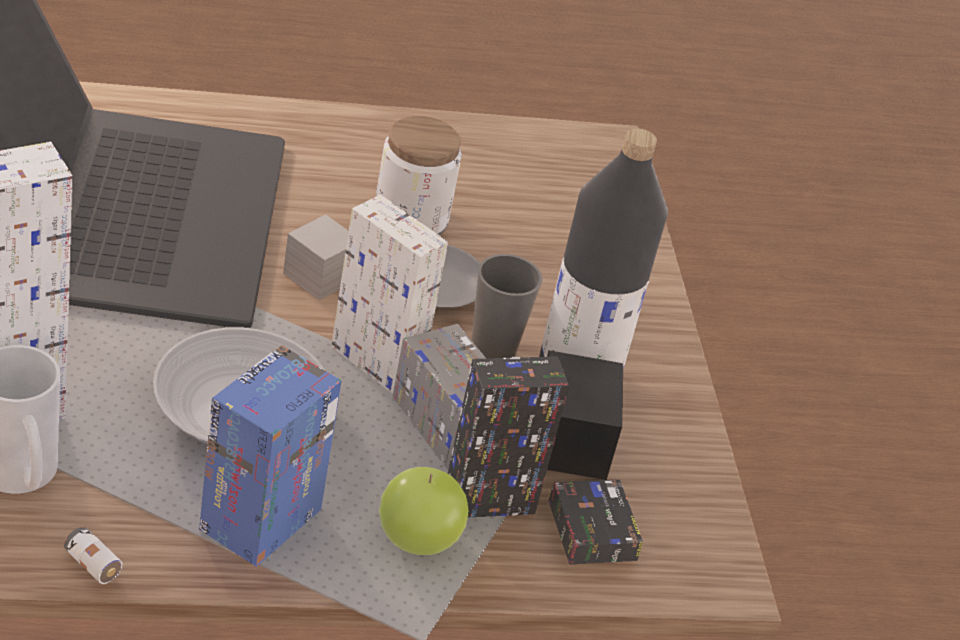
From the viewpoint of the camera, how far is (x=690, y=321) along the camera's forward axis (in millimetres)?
2044

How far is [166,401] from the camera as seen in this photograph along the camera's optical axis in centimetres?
177.8

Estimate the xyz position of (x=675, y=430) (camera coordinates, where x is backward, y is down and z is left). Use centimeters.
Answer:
(-190.3, 11.4, -20.1)

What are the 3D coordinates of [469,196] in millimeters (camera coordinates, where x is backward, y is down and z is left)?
(-2153, -144, 12)

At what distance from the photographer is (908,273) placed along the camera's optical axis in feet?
11.90

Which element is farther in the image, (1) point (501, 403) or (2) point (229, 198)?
(2) point (229, 198)

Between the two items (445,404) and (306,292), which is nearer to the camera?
(445,404)

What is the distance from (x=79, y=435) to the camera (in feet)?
5.76

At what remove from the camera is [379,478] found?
1777 mm

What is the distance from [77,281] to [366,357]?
0.31 metres

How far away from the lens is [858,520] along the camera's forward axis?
306.9 centimetres

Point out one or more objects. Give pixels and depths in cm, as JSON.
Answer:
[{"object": "block", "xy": [316, 256], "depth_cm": 193.8}, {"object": "battery", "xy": [93, 555], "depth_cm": 161.7}]

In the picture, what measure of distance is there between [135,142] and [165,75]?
65.62 inches

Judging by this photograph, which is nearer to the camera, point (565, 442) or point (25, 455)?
point (25, 455)

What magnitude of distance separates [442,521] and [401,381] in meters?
0.22

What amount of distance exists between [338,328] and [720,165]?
2049 millimetres

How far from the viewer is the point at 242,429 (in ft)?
5.18

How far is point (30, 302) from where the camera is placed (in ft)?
5.42
